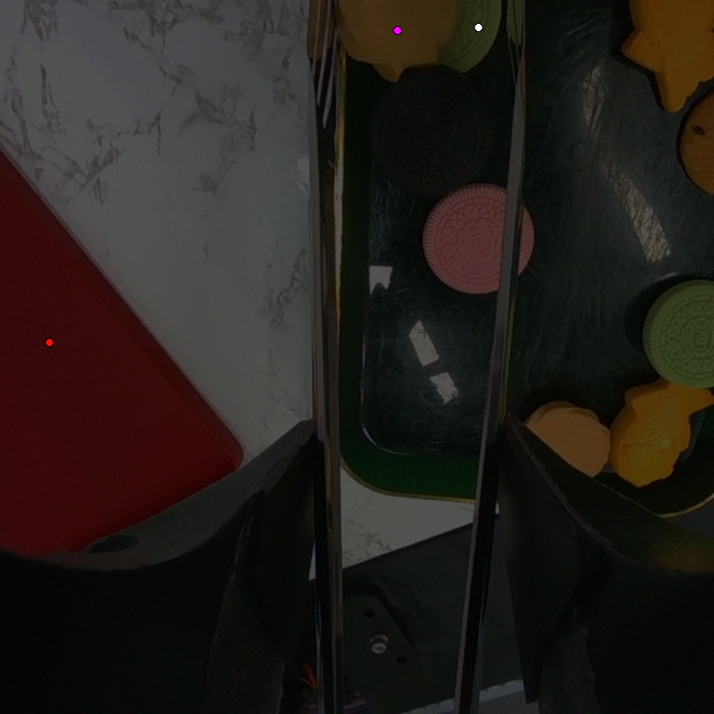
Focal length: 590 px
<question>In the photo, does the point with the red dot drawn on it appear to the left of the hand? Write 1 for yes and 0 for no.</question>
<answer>1</answer>
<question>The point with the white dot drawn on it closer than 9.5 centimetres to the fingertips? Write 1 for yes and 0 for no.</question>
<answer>0</answer>
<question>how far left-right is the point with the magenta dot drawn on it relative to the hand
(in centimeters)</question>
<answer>0.3 left</answer>
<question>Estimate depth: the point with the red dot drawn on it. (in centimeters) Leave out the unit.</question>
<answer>26.9</answer>
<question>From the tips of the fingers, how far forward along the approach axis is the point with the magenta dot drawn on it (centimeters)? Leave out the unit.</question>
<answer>12.3</answer>
